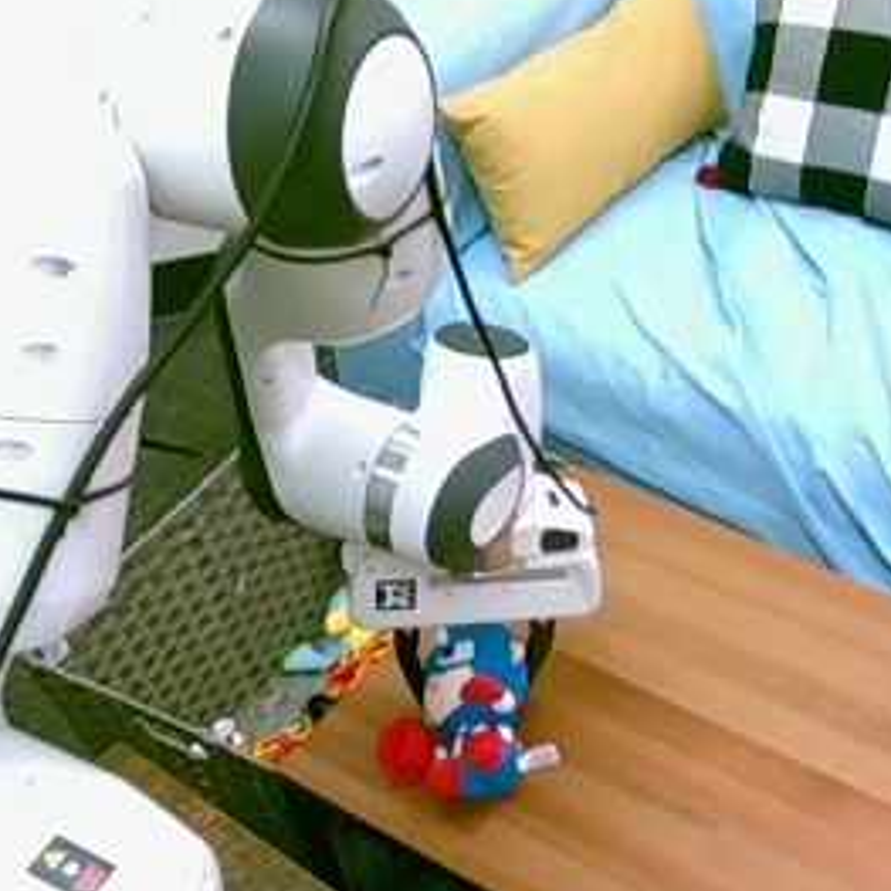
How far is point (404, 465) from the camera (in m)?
0.871
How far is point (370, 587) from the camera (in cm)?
103.8
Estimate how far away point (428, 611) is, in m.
1.066
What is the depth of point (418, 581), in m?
1.047
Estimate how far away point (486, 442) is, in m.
0.897
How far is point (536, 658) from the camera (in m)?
1.136
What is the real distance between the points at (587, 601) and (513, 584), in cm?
6.6
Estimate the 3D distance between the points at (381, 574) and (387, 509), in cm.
16.5
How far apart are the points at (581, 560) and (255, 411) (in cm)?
30.1
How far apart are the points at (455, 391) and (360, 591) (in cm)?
21.6
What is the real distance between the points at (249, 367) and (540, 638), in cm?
39.0
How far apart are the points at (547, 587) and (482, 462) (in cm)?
20.9
